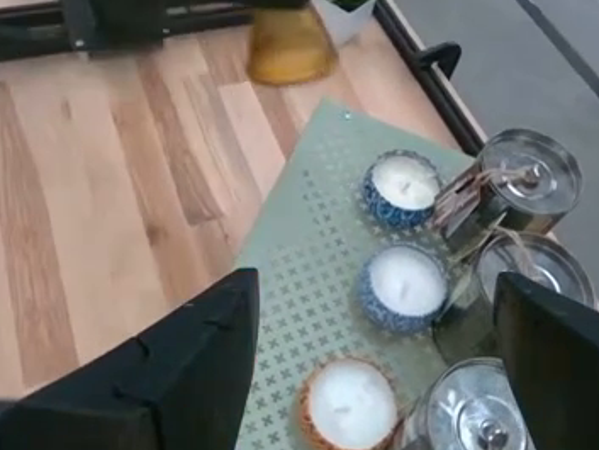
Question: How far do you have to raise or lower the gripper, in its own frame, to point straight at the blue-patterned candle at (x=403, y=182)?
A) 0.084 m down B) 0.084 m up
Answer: A

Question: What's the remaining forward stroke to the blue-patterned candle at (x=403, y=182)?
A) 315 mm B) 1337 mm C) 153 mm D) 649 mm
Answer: A

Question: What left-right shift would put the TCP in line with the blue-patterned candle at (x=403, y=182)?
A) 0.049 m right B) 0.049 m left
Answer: A

